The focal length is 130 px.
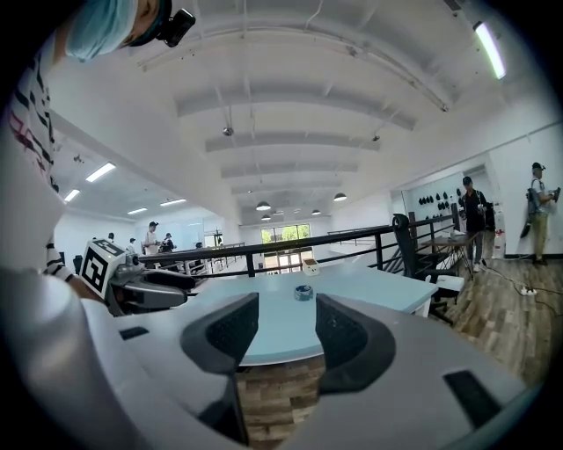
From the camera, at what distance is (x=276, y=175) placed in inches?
200.40

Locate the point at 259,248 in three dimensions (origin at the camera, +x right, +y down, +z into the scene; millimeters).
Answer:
(-210, 177, 1136)

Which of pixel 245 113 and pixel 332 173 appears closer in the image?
pixel 245 113

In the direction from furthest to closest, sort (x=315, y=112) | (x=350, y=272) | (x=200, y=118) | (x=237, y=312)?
(x=315, y=112)
(x=200, y=118)
(x=350, y=272)
(x=237, y=312)

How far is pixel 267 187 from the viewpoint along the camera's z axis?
5.754 metres

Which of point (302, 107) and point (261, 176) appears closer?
point (302, 107)

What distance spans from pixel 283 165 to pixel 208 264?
426.7cm

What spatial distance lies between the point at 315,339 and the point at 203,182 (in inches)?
168.50

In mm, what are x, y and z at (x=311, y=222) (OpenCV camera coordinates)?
(1497, -281, 7058)

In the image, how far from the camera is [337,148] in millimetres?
4000

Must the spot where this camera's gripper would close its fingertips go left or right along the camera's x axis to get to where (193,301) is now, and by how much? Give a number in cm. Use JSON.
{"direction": "left", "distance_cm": 47.0}

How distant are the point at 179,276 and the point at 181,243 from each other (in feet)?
18.828

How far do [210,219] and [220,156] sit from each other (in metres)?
2.488

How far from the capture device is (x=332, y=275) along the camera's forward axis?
2.873ft

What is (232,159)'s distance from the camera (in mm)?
3916

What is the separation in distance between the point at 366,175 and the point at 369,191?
69.0 centimetres

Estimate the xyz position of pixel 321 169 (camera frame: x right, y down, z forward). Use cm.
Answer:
(150.5, -237.3, 497.9)

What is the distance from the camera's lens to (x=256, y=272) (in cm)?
116.2

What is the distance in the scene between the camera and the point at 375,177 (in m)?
4.498

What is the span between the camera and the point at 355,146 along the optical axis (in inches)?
145.97

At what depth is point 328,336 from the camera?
0.081 meters

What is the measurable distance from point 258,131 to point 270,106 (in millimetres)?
896

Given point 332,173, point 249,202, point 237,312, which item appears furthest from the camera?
point 249,202

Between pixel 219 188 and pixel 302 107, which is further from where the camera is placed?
pixel 219 188

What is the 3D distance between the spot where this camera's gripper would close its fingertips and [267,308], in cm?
51.7

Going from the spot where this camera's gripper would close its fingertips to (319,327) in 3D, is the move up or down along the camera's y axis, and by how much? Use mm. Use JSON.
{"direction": "down", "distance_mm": 30}

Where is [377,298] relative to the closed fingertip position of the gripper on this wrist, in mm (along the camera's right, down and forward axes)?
(404, 245, 348)
